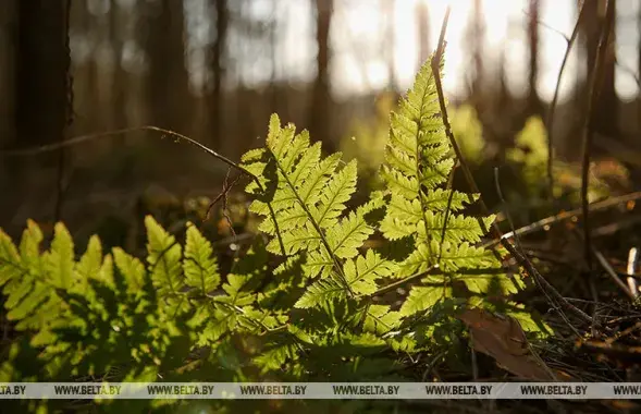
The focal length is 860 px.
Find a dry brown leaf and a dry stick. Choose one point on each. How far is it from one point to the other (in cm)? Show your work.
Dry brown leaf: at (505, 343), depth ≈ 78.9 cm
Dry stick: at (473, 183), depth ≈ 84.0 cm
Difference across the image ≈ 14.9 cm
Depth difference = 84.0 − 78.9 = 5.1 cm
Distance = √(difference across the image² + depth difference²) = √(14.9² + 5.1²) = 15.7 cm
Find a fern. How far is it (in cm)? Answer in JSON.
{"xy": [432, 204], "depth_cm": 80.8}
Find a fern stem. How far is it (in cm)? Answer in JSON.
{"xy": [315, 226], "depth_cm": 81.5}
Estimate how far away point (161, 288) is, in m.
0.73
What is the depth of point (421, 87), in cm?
79.2
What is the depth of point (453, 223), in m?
0.81
